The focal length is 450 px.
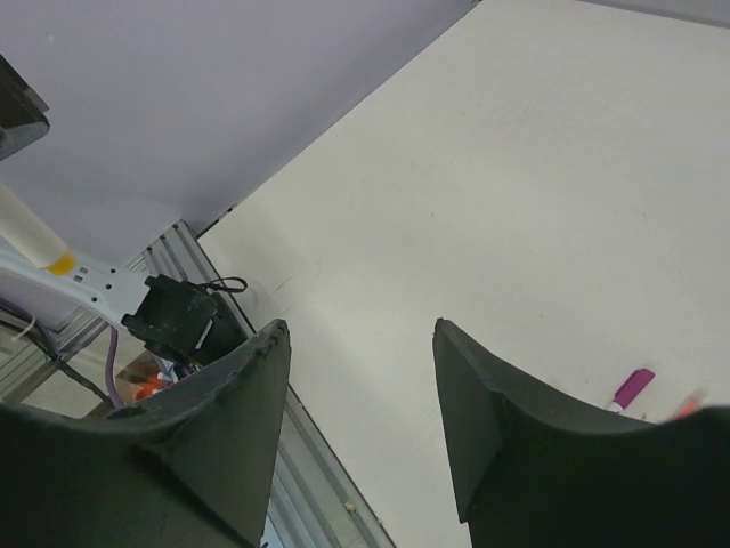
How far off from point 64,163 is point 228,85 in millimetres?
267

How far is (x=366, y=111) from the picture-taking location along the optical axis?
74.4 centimetres

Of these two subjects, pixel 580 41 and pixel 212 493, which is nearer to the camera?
pixel 212 493

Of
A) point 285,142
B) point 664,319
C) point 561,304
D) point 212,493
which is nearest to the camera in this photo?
point 212,493

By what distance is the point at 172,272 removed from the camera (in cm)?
71.2

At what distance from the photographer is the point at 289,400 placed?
1.684 feet

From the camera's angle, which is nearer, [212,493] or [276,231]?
[212,493]

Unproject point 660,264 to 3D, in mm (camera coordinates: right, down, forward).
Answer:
(291, -13, 435)

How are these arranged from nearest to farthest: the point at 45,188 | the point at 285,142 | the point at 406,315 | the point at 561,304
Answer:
the point at 561,304 → the point at 406,315 → the point at 45,188 → the point at 285,142

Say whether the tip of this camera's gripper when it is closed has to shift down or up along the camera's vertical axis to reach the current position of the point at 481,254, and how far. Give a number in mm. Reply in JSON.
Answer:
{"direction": "up", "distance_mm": 45}

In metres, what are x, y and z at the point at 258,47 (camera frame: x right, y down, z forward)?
(-0.171, -0.361, 0.694)

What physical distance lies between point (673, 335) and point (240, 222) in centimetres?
59.5

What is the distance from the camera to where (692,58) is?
1.804 feet

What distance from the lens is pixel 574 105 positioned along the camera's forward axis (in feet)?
1.908

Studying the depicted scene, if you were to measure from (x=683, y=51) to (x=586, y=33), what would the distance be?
0.135m

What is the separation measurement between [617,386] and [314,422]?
0.306m

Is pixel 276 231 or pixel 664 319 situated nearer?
pixel 664 319

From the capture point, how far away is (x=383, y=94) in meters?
0.751

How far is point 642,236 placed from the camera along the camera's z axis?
45.6cm

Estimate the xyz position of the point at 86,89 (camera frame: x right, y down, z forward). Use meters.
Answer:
(-0.382, -0.255, 0.598)

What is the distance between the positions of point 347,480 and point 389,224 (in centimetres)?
31.6

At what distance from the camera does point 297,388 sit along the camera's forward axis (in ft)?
1.695

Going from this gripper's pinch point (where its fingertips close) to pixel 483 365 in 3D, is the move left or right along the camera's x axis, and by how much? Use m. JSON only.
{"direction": "right", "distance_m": 0.028}

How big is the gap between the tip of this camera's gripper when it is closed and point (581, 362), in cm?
34.1

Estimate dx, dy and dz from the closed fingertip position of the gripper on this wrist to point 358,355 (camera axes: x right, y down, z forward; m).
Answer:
(-0.008, 0.072, 0.359)

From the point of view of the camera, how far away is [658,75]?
0.555 m

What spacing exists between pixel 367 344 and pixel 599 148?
0.364m
